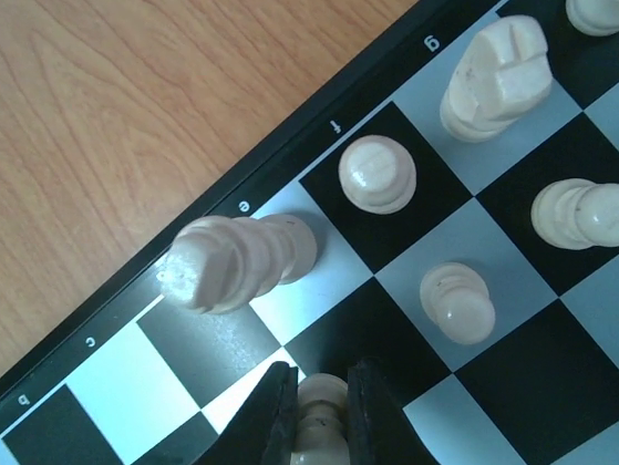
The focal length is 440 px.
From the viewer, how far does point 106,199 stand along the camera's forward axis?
0.481 feet

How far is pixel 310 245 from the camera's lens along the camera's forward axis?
11.0cm

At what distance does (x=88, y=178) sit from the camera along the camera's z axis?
0.485ft

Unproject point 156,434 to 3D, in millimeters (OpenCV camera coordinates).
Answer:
(-45, 60, 128)

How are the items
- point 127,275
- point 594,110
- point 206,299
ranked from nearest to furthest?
point 206,299 → point 594,110 → point 127,275

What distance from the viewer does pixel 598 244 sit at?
3.10 inches

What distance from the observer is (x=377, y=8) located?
0.412 ft

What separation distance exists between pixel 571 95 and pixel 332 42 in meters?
0.07

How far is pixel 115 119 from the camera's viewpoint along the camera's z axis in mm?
145

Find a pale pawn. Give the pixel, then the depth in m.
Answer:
(322,456), 0.081 m

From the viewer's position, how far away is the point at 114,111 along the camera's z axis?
145mm

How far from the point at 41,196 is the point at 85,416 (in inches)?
2.98

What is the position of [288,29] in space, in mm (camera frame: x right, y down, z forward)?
(-6, -62, 131)

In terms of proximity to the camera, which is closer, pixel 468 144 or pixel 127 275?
pixel 468 144

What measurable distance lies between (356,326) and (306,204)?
3.5 cm

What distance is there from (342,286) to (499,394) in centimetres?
4.8

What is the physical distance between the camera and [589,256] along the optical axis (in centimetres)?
10.1

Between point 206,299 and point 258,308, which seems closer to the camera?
point 206,299
